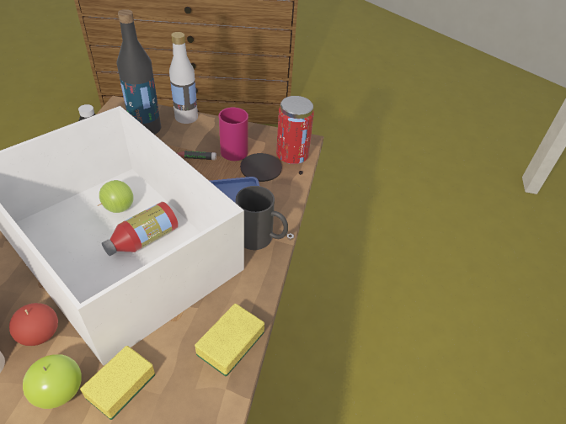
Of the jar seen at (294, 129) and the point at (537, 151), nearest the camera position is the jar seen at (294, 129).
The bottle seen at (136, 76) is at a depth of 1122 mm.
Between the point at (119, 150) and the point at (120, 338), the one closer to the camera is the point at (120, 338).
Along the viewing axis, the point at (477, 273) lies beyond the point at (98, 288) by 853 mm.
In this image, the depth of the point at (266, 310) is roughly 905 mm.
